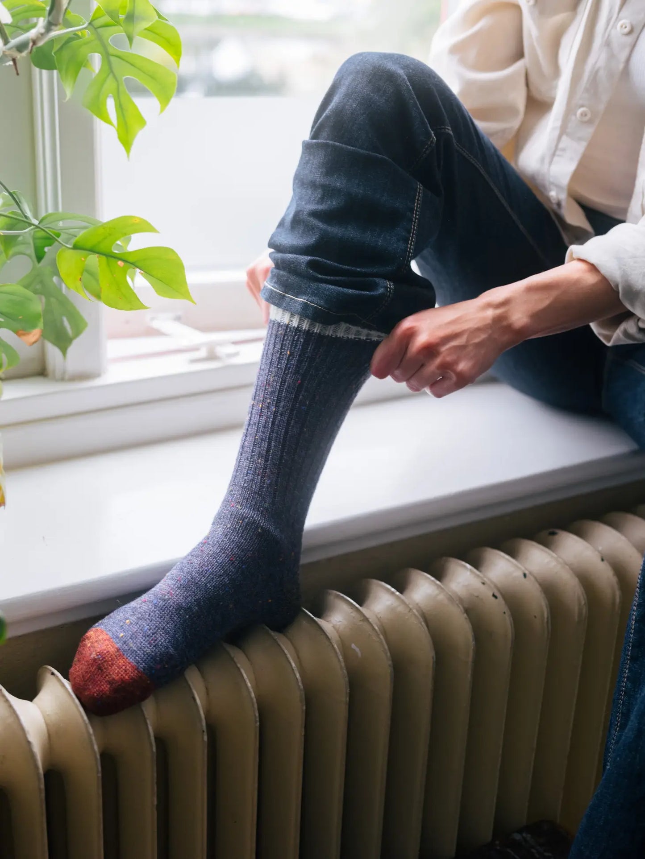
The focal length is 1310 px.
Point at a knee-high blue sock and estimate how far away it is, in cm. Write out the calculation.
Pixel: (242, 522)
Edges: (104, 714), (355, 329)
Size in pixels = sqrt((355 - 104)^2 + (714 - 329)^2) = 460 px
Physical size ≈ 45.6 cm
Depth = focal length * physical size / size in pixels = 1310 * 45.6 / 460 = 129.9 cm
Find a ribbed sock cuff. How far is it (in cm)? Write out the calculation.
Pixel: (323, 328)
Edges: (269, 314), (384, 338)
Size in pixels = sqrt((384 - 269)^2 + (338 - 314)^2) = 117 px
Physical size ≈ 11.6 cm
Depth = focal length * physical size / size in pixels = 1310 * 11.6 / 117 = 129.9 cm
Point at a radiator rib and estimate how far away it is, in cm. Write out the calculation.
Pixel: (521, 680)
Edges: (516, 562), (521, 824)
Size in pixels = sqrt((521 - 516)^2 + (824 - 562)^2) = 262 px
Physical size ≈ 30.7 cm
Depth = focal length * physical size / size in pixels = 1310 * 30.7 / 262 = 153.5 cm
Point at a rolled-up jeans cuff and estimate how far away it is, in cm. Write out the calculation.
Pixel: (310, 301)
Edges: (265, 283), (386, 332)
Size in pixels = sqrt((386 - 265)^2 + (332 - 283)^2) = 131 px
Physical size ≈ 12.7 cm
Depth = focal length * physical size / size in pixels = 1310 * 12.7 / 131 = 127.0 cm
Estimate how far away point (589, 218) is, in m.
1.625
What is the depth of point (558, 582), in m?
1.521
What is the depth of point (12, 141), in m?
1.466
